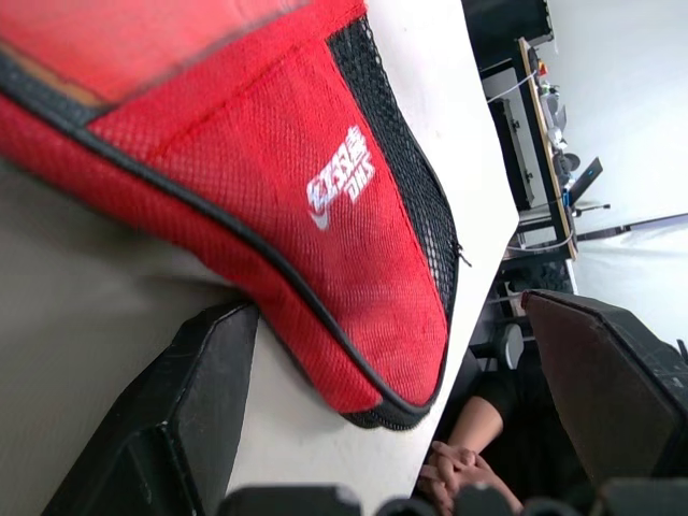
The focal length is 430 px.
Let me know the depth of the spot at pixel [157, 120].

66 millimetres

From the camera, how far is the spot at pixel [433, 96]?

298 millimetres

Pick the nearer of the spot at pixel [325, 455] and the spot at pixel [197, 74].

the spot at pixel [197, 74]

Is the spot at pixel [25, 432] or is the white logo near [341, 183] the farther one from the camera?

the white logo near [341, 183]

How far back from the lens is the spot at pixel [354, 453]?

137 millimetres

